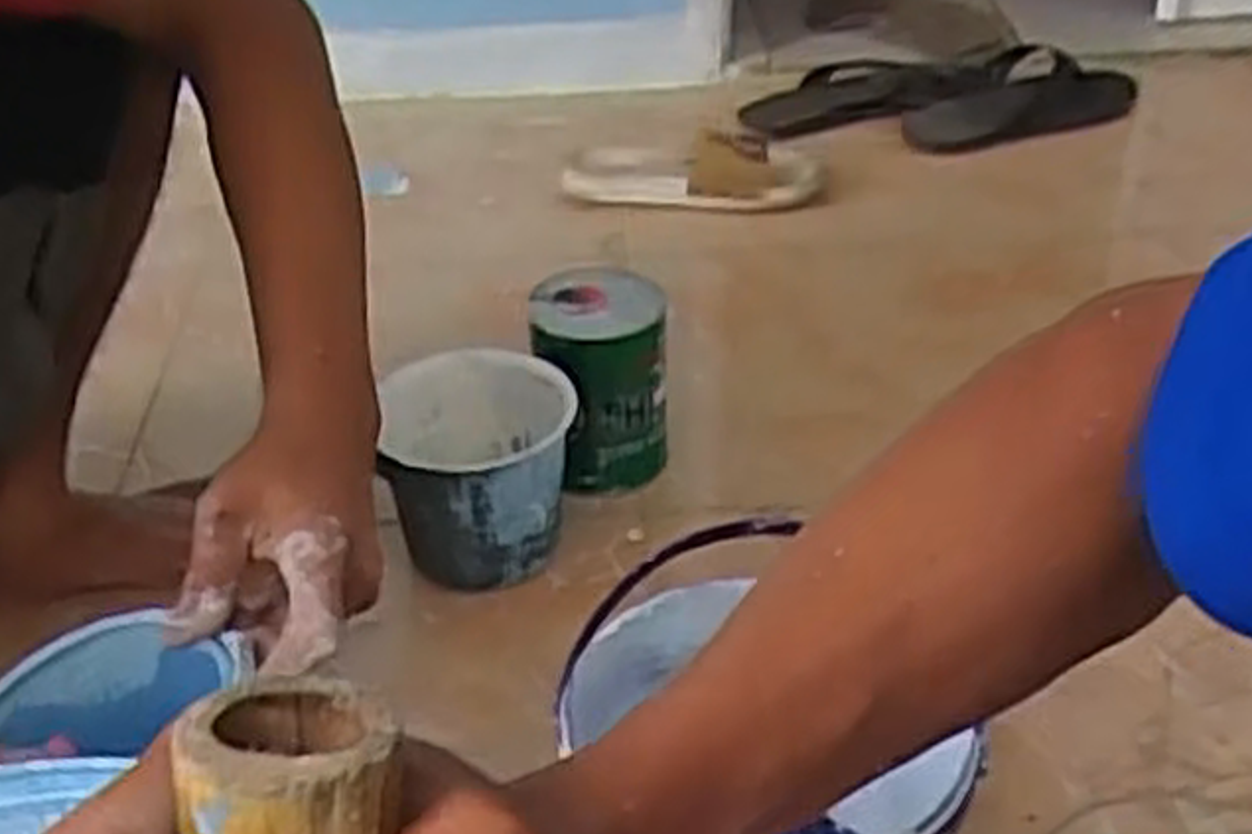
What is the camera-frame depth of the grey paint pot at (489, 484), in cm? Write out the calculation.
Edges: (478, 347), (478, 592)
Real span across the line of sight ~ 17.2 cm
Span in the image = 592 - 347 = 245 px
Focal length ~ 1490 px
Depth = focal length * real span / span in the image = 1490 * 17.2 / 245 = 104.6 cm
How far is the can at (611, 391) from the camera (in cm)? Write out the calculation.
Edges: (597, 265), (597, 496)
Real span across the line of sight ~ 17.3 cm
Span in the image = 496 - 265 = 231 px
Depth = focal length * real span / span in the image = 1490 * 17.3 / 231 = 111.6 cm
